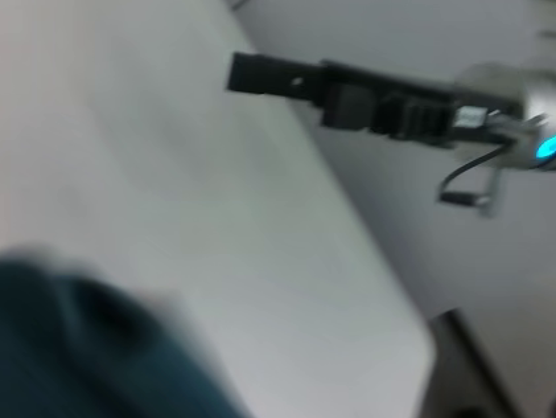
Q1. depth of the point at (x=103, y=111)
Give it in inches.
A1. 20.6

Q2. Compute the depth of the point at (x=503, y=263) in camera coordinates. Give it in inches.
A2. 31.4

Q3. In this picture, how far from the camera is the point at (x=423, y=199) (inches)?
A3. 31.5

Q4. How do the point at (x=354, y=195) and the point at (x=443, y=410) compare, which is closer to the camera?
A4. point at (x=354, y=195)

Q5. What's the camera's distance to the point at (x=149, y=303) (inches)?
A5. 18.5

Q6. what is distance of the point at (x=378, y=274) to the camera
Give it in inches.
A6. 30.0

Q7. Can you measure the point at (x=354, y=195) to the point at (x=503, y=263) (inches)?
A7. 6.2

